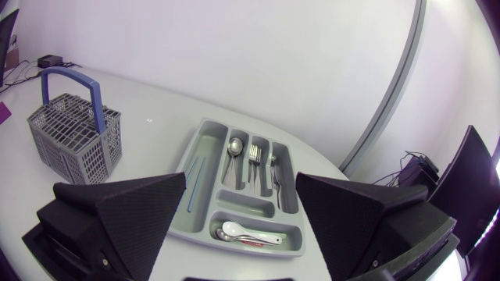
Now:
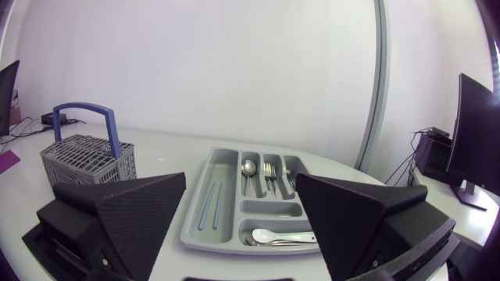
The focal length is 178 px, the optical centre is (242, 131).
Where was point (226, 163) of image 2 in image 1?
[214, 136]
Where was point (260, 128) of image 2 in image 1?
[257, 102]
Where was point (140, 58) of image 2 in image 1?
[146, 7]
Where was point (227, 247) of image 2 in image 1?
[196, 237]
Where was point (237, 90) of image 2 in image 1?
[243, 58]
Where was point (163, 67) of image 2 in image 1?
[169, 20]
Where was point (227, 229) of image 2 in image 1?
[200, 216]
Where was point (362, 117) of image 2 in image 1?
[362, 118]
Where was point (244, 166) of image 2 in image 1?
[231, 145]
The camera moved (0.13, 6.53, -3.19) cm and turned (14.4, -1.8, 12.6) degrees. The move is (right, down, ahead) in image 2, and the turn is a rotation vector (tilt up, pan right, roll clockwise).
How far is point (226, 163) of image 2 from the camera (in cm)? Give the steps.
Match in image 1: (214, 136)
Lens distortion: small
Without the rotation = (214, 136) rotated by (-14.4, 1.8, -12.6) degrees = (225, 187)
Parallax in y = 187 − 163 = 24 px
Pixels from centre = 187 − 131 = 56 px
Depth = (focal length × move down − pixels from centre × move ahead) / parallax = (178 × 6.53 − 56 × (-3.19)) / 24 = (1162.34 − (-178.64)) / 24 = 1340.98 / 24 = 55.9 cm
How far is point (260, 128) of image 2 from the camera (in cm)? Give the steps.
Match in image 1: (257, 102)
Lens distortion: small
Without the rotation = (257, 102) rotated by (-14.4, 1.8, -12.6) degrees = (261, 143)
Parallax in y = 143 − 128 = 15 px
Pixels from centre = 143 − 131 = 12 px
Depth = (focal length × move down − pixels from centre × move ahead) / parallax = (178 × 6.53 − 12 × (-3.19)) / 15 = (1162.34 − (-38.28)) / 15 = 1200.62 / 15 = 80.0 cm
